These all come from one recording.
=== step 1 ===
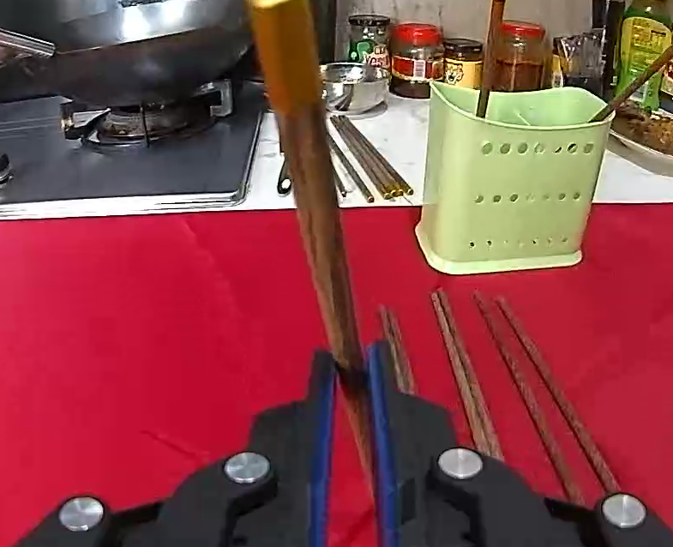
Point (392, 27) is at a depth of 803 millimeters.
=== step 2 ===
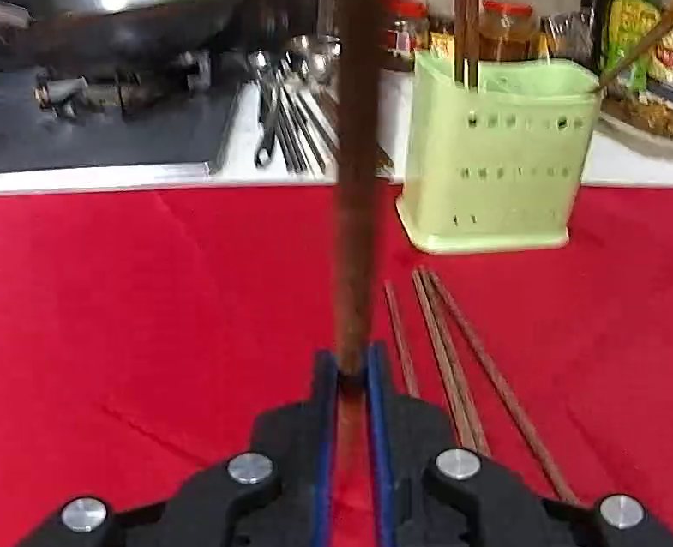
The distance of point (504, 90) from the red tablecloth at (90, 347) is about 364 millimeters.
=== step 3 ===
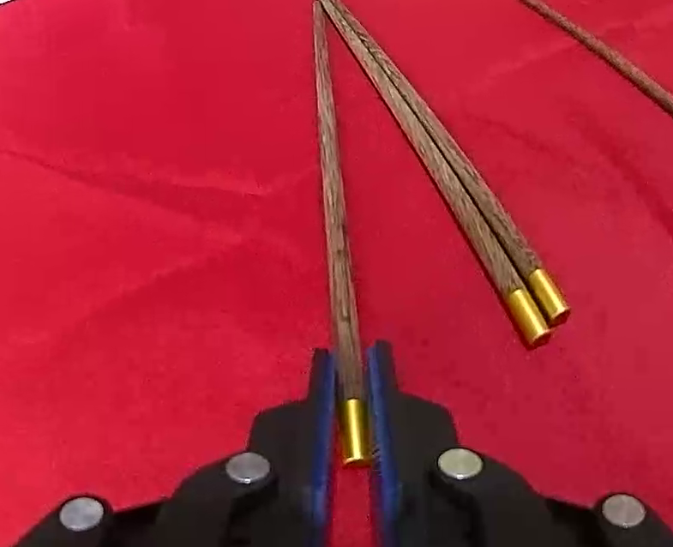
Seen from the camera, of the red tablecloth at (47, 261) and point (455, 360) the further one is the red tablecloth at (47, 261).
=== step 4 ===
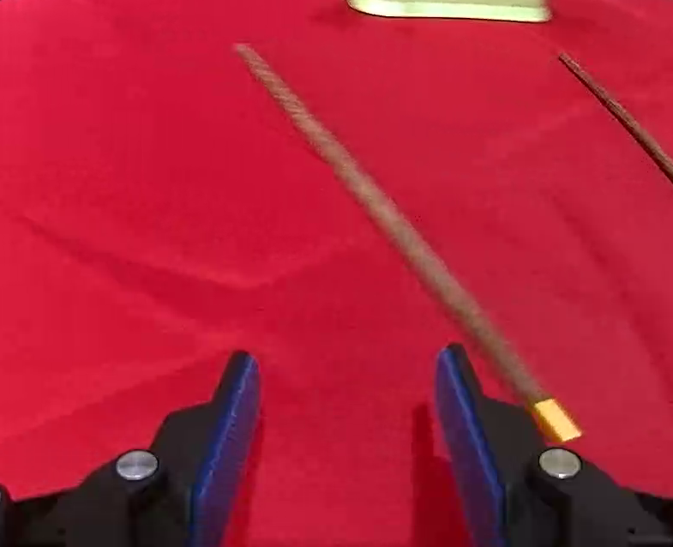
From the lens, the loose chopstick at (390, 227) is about 195 millimeters away.
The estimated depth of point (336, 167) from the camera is 214 millimeters.
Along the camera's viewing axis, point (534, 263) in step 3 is 147 millimeters out.
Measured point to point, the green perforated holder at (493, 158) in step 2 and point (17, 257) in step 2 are 375 millimeters apart.
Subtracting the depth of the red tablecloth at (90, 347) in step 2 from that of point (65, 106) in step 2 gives 289 millimeters.
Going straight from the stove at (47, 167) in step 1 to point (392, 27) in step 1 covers 578 millimeters.
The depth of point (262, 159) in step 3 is 192 millimeters.
